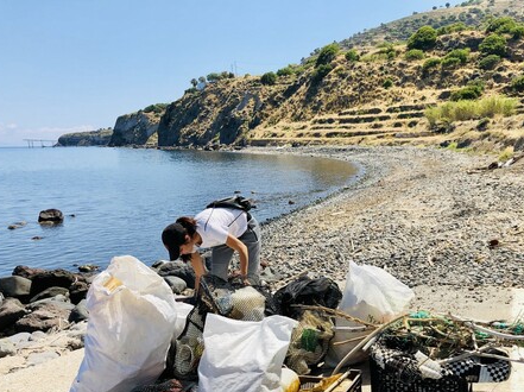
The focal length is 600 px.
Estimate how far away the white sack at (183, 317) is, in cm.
469.9
